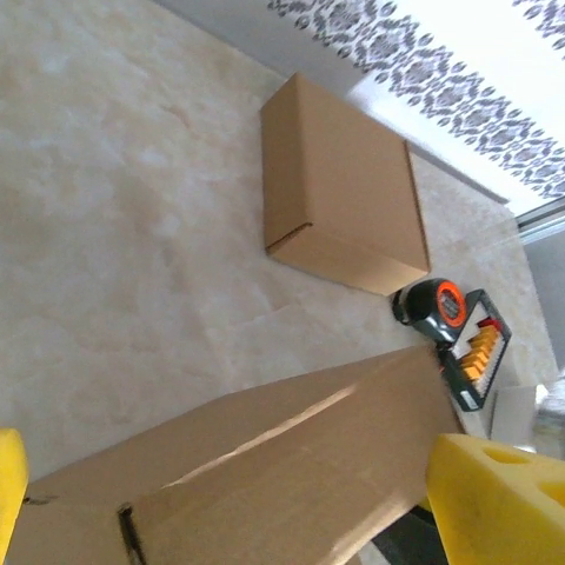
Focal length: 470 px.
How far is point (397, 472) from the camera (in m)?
0.154
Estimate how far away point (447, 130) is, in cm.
58.7
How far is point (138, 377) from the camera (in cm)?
28.0
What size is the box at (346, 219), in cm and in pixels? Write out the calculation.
Physical size ≈ 17.0 cm
Opposite edges: (343, 101), (348, 285)
Size in the image = √((348 - 343)² + (285 - 101)²) = 184 px
